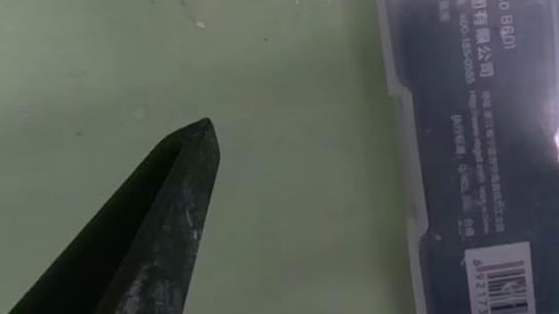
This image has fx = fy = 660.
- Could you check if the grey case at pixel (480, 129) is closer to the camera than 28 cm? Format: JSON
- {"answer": true}
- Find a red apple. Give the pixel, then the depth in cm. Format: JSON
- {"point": null, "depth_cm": null}
